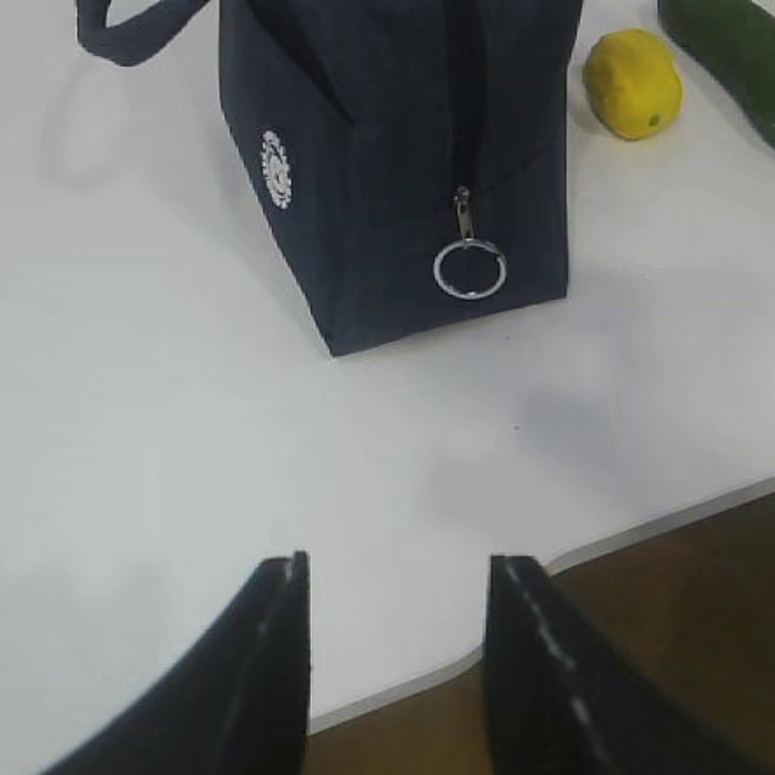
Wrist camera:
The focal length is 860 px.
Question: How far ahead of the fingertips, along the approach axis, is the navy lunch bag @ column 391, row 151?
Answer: 0.279 m

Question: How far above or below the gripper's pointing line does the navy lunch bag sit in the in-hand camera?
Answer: Up 0.036 m

